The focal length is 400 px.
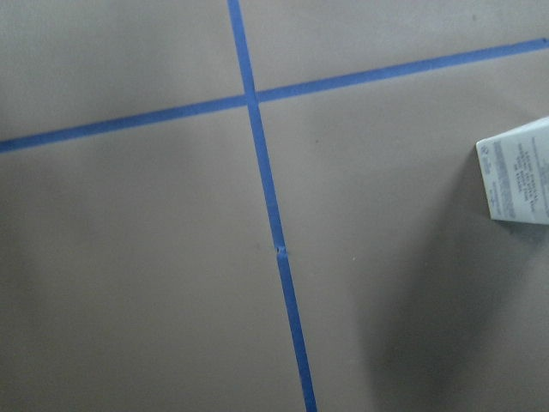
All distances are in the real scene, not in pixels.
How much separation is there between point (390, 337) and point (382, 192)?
0.425 feet

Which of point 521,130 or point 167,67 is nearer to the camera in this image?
point 521,130

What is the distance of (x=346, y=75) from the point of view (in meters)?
0.346

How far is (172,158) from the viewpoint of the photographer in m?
0.344

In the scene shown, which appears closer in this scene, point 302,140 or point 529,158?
point 529,158

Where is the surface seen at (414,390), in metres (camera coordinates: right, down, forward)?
(0.126, 0.164, 0.358)

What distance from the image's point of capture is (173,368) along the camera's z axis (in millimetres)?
351

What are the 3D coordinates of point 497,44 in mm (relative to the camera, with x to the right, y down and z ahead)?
(196, -144, 349)

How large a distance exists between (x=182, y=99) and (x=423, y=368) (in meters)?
0.319

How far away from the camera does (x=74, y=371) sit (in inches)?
13.70

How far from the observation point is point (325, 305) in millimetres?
353

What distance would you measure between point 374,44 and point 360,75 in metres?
0.029

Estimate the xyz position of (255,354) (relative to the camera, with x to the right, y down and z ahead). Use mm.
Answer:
(-17, 129, 353)

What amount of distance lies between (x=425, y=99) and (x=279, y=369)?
0.270 m

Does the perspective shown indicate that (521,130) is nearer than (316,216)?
Yes

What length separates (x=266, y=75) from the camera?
1.129 ft

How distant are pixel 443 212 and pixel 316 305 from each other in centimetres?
14.0

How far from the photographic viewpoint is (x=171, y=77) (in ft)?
1.120

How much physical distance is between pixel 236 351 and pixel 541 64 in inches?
14.56

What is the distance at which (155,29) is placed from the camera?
13.36 inches

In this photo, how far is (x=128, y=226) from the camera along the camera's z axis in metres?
0.345
